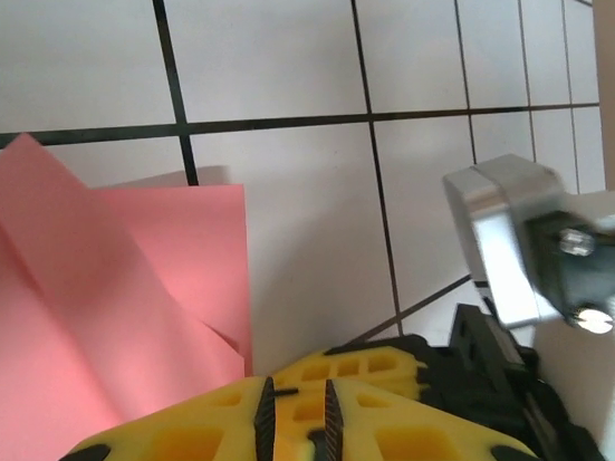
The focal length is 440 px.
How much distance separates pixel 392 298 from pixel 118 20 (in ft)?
0.54

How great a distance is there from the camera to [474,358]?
0.15m

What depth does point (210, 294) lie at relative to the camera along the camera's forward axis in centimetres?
15.0

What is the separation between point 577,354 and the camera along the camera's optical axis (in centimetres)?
12.2

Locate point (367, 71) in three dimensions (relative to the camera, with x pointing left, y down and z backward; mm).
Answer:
(-29, -75, -212)

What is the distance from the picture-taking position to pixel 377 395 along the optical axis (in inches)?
3.16

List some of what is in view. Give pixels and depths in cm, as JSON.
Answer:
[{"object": "paper", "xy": [73, 303], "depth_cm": 12.1}]

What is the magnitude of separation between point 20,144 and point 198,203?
54mm

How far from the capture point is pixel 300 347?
179 millimetres

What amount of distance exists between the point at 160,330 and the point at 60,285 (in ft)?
0.11

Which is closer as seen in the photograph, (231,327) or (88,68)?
(88,68)

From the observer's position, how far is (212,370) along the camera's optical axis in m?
0.15

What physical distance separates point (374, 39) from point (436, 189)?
0.288 ft

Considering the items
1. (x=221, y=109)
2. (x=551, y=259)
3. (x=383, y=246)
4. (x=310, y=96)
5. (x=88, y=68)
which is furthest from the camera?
(x=383, y=246)

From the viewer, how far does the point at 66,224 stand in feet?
0.39

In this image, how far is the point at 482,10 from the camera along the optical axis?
29.5cm

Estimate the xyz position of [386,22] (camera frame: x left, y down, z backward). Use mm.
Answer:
(-40, -104, -223)

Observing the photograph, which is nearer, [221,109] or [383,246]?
[221,109]
